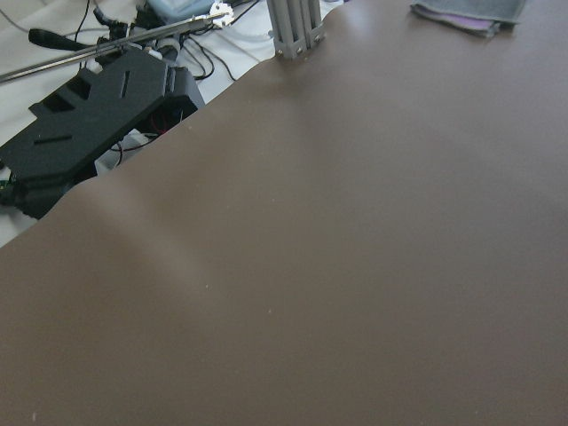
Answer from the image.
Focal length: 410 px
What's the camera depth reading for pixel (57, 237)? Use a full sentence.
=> Looking through the camera, pixel (57, 237) is about 0.464 m away.
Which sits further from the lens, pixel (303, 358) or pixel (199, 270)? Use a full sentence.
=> Between pixel (199, 270) and pixel (303, 358), the more distant from the lens is pixel (199, 270).
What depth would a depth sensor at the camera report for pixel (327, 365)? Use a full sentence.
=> The picture puts pixel (327, 365) at a depth of 0.351 m.
